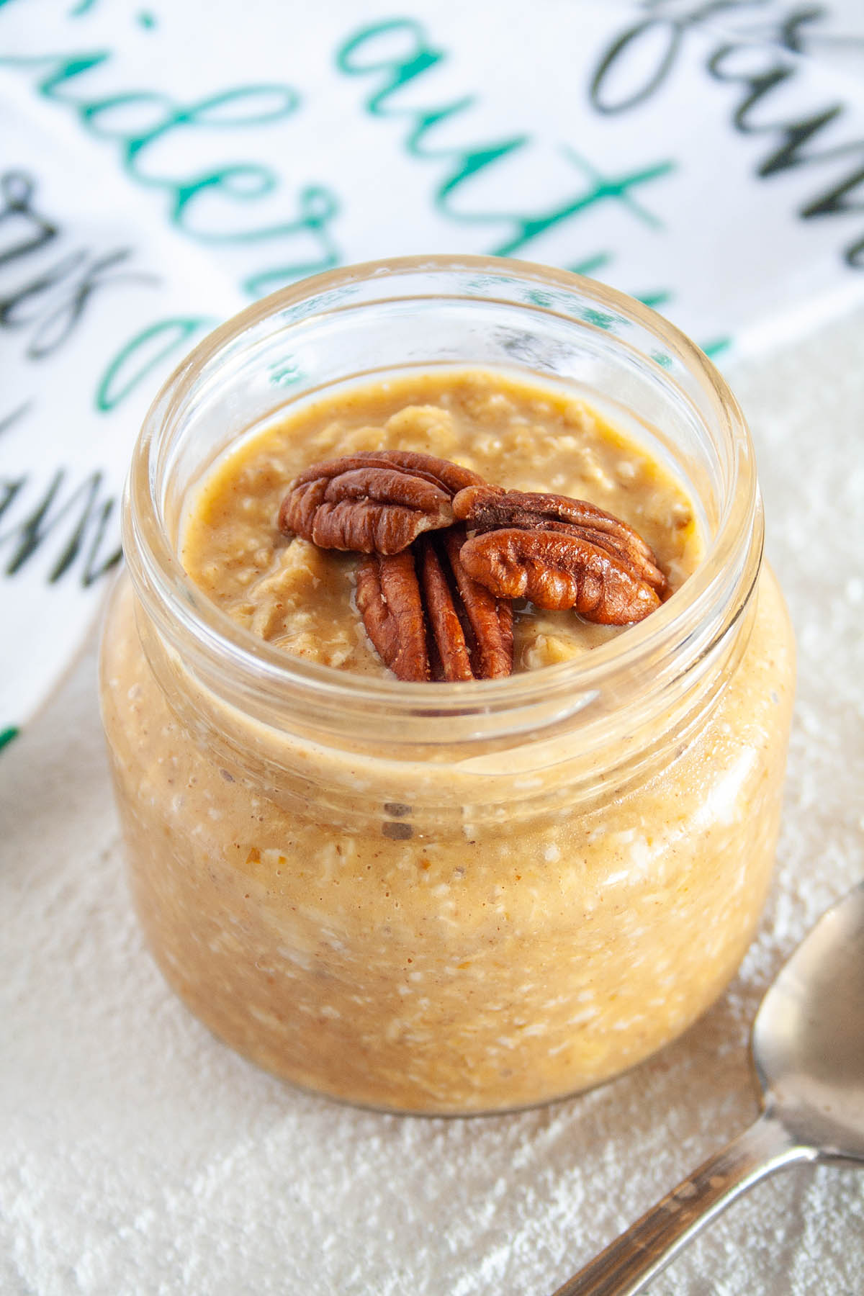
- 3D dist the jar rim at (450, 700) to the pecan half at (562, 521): 4.1 centimeters.
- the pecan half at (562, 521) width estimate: 1.5 centimeters.
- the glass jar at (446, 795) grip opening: 8.7 centimeters.
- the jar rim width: 7.9 centimeters.
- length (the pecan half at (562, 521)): 3.0 centimeters.
